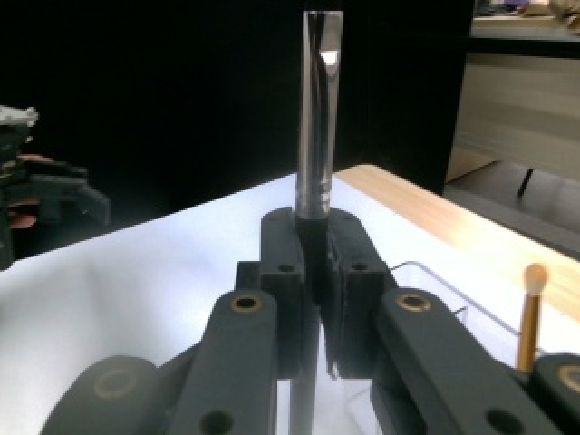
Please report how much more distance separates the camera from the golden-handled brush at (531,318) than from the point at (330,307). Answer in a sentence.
The range offset of the golden-handled brush at (531,318) beyond the point at (330,307) is 3.6 inches.
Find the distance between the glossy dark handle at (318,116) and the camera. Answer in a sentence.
From where the picture was taken, the glossy dark handle at (318,116) is about 3.3 inches away.
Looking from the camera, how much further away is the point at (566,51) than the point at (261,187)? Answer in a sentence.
The depth of the point at (566,51) minus the depth of the point at (261,187) comes out to 11.8 inches.
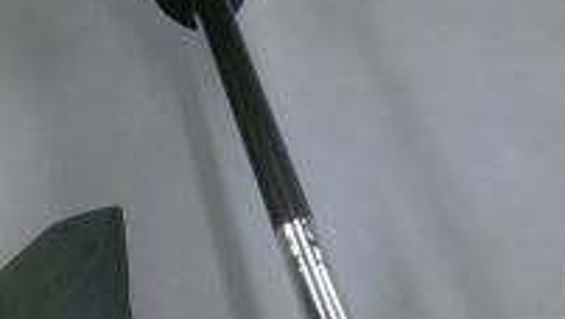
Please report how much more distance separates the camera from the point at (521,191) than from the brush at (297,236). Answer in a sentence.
The range offset of the point at (521,191) beyond the brush at (297,236) is 3.1 inches.
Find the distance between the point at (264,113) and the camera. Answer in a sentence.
From where the picture was taken, the point at (264,113) is about 4.7 inches away.
